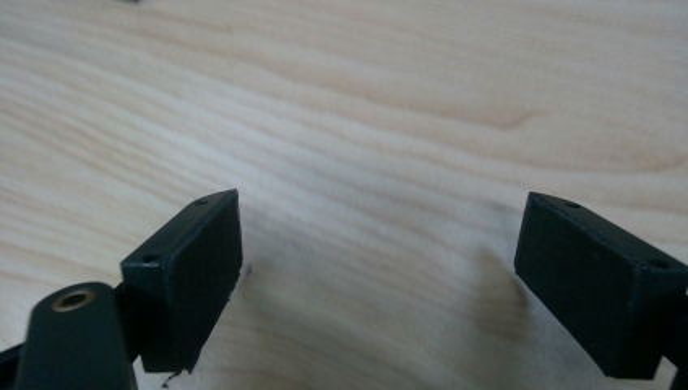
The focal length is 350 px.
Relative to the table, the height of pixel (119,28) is 0.0 inches.
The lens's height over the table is 4.1 inches.
